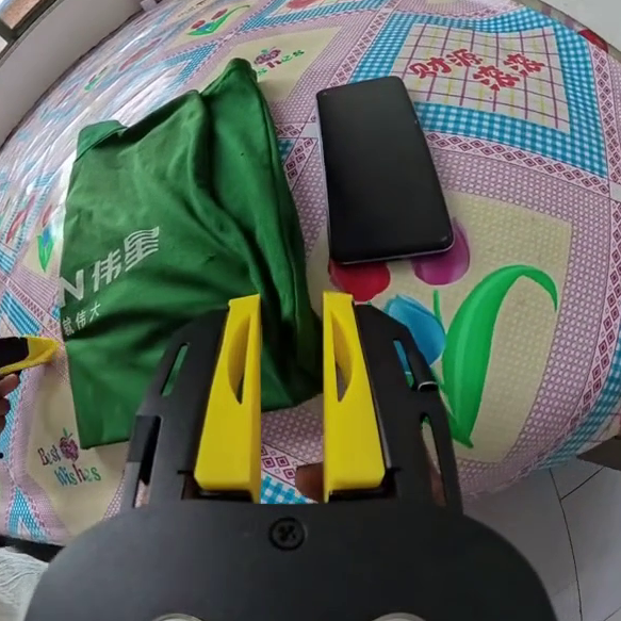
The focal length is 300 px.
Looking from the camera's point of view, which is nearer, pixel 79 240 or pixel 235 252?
pixel 235 252

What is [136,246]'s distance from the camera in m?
0.29

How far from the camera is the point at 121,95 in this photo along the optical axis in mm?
494

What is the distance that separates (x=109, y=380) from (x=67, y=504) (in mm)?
242

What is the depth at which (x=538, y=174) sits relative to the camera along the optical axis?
7.69 inches

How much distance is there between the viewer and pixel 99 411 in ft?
0.88

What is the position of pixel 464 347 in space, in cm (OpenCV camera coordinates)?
(10.8, 2.6, 19.3)

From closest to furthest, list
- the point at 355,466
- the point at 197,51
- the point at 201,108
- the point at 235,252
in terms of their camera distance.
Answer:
the point at 355,466
the point at 235,252
the point at 201,108
the point at 197,51

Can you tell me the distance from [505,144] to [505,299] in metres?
0.14

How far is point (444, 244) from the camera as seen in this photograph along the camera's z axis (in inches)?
7.99

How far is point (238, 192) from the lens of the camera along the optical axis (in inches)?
10.24

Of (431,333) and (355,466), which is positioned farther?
(431,333)

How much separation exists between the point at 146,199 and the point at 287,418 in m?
0.29

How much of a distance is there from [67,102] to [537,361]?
4.843 feet

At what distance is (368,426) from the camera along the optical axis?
7.2 cm

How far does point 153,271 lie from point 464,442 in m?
0.31

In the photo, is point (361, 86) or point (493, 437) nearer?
point (493, 437)

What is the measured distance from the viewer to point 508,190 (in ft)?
0.66

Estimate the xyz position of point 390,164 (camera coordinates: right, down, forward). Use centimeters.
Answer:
(6.7, -12.0, 22.7)

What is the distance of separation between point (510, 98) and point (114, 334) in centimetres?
47.5

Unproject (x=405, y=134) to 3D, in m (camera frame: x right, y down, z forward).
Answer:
(0.084, -0.153, 0.229)

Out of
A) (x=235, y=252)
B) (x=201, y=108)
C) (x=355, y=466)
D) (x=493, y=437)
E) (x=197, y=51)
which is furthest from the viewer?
(x=197, y=51)

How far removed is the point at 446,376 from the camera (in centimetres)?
19.4
